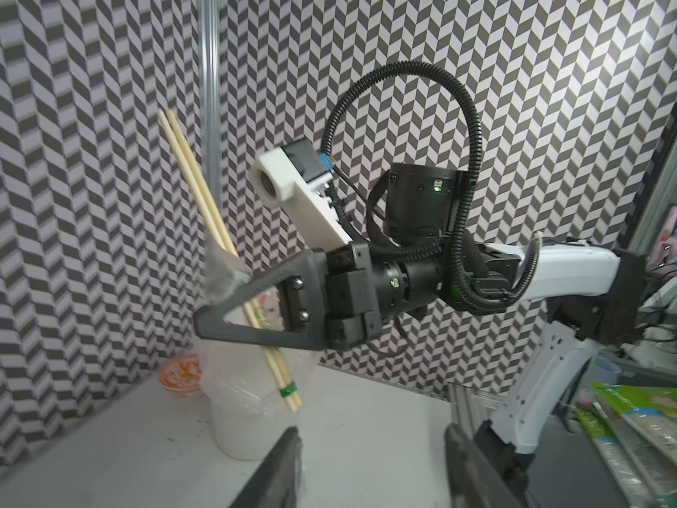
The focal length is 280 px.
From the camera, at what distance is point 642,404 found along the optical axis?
549mm

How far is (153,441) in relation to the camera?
503 millimetres

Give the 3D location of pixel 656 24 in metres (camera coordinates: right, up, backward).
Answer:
(0.573, 0.391, -0.499)

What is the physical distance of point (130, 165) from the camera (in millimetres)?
557

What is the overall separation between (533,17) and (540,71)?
8.8cm

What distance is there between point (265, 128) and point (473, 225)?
523mm

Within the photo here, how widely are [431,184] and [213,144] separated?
2.080 ft

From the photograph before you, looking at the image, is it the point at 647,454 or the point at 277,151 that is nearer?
the point at 277,151

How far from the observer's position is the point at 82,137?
0.48 meters

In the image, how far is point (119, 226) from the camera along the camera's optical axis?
0.55 metres

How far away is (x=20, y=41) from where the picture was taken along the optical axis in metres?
0.41

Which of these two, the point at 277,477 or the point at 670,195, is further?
the point at 670,195

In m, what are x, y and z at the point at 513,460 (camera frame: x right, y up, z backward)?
(0.271, -0.300, -0.403)

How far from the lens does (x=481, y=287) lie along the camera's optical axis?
248 millimetres

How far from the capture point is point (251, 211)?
0.74 metres

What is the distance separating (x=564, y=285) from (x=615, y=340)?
0.12 m

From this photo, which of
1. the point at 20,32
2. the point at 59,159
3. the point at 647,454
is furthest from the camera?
the point at 647,454

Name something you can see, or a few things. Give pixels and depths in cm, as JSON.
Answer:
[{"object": "chopsticks", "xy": [190, 167], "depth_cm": 19.0}]
